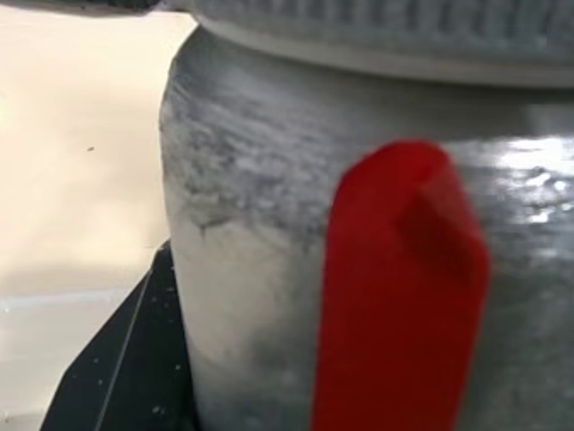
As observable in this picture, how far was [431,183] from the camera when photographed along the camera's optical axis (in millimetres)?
55

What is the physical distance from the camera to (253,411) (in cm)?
5.8

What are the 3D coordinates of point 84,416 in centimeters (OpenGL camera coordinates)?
(-1.8, -1.8, -6.2)

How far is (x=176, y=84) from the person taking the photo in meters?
0.06

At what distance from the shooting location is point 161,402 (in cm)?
6.2

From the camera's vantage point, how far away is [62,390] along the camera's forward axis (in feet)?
0.21

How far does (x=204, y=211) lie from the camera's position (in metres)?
0.06

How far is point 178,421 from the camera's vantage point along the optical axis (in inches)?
2.38

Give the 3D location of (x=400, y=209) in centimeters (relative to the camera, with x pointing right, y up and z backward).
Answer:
(0.9, 0.1, -5.5)

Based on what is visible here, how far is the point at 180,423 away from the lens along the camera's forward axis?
6.0 centimetres

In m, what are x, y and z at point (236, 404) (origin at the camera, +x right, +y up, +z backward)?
(-0.004, -0.016, -0.059)

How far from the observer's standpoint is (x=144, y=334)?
7.0cm
